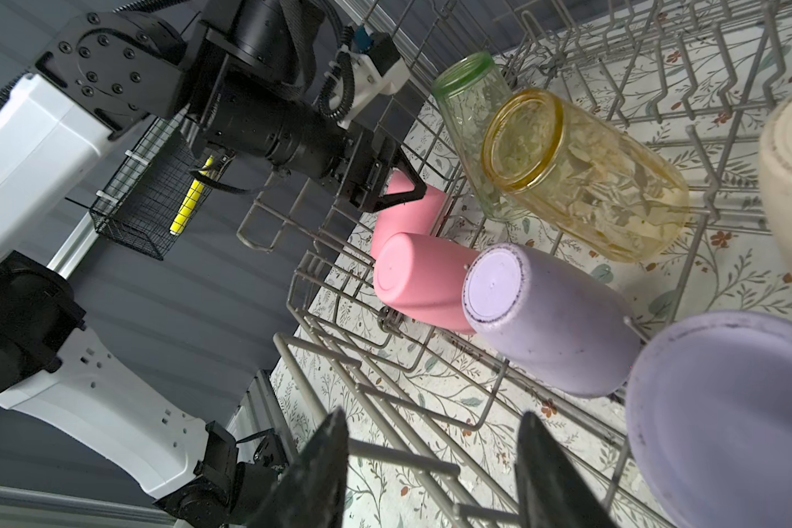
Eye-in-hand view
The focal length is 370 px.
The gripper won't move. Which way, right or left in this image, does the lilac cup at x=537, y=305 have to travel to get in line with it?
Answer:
left
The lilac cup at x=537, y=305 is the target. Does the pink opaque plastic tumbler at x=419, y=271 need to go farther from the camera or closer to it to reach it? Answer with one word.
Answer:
closer
